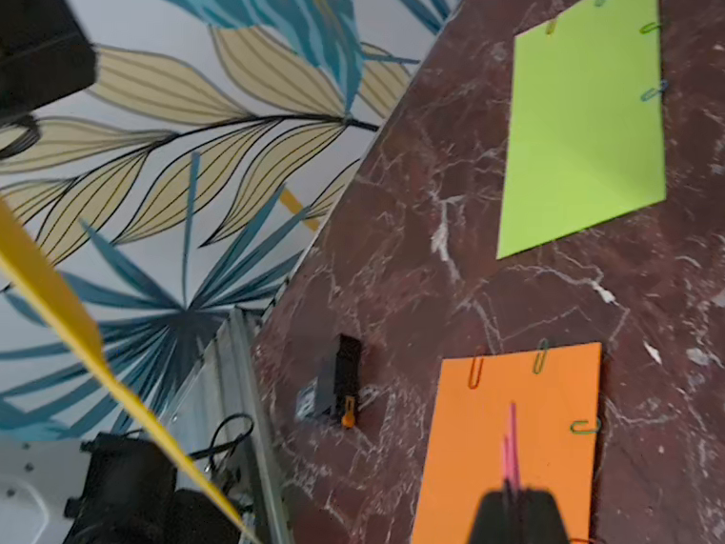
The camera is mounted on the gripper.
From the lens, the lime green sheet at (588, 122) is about 0.45 meters away.
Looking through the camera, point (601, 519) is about 0.34 meters away.
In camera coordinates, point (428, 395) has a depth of 0.50 meters.
